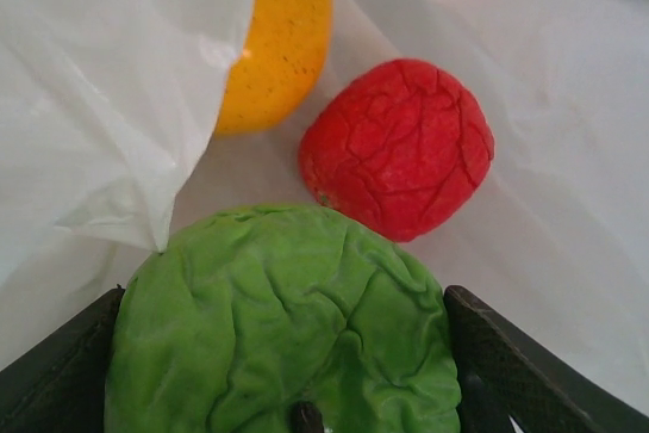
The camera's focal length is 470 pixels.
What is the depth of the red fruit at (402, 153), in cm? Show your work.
Real span ≈ 5.2 cm
Opposite edges: (338, 94), (459, 206)
Span in pixels = √((459 - 338)² + (206 - 94)²) = 165 px
Depth = focal length · real span / span in pixels = 470 · 5.2 / 165 = 14.8 cm
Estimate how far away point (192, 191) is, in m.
0.167
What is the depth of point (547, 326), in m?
0.202
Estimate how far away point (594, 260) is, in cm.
22.7
